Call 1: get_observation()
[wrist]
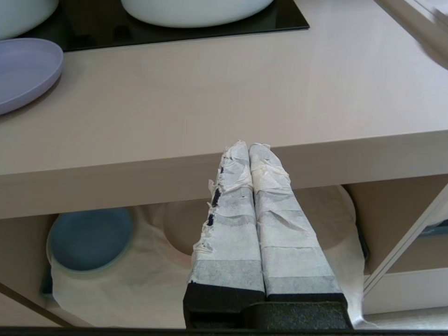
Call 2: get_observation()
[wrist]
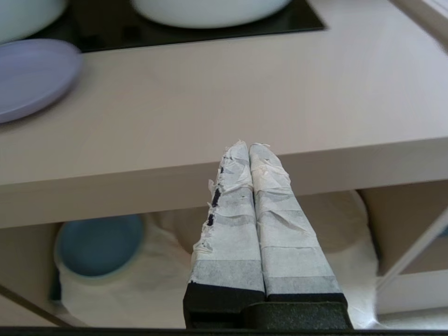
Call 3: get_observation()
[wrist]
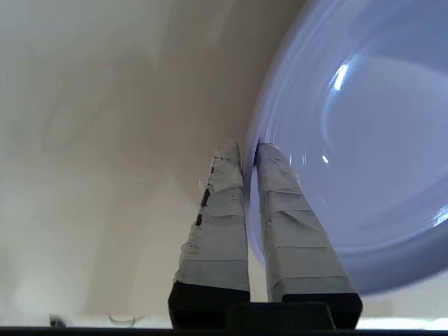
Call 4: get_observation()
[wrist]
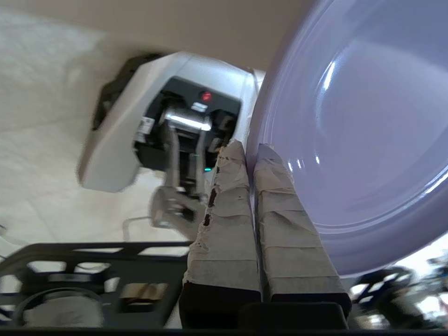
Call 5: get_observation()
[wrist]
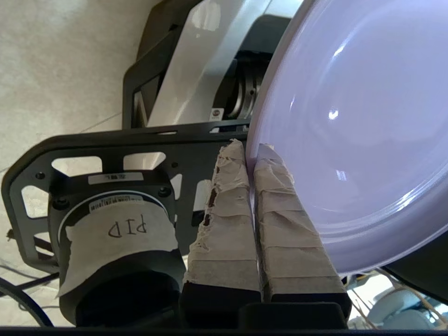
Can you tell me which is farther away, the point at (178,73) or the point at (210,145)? point at (178,73)
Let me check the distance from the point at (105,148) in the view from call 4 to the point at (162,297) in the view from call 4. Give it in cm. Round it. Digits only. 66
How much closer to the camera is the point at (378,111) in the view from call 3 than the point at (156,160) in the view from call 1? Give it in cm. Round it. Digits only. 15
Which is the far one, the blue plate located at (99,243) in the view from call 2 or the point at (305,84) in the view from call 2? blue plate located at (99,243) in the view from call 2
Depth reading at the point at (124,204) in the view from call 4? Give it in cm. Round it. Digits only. 143
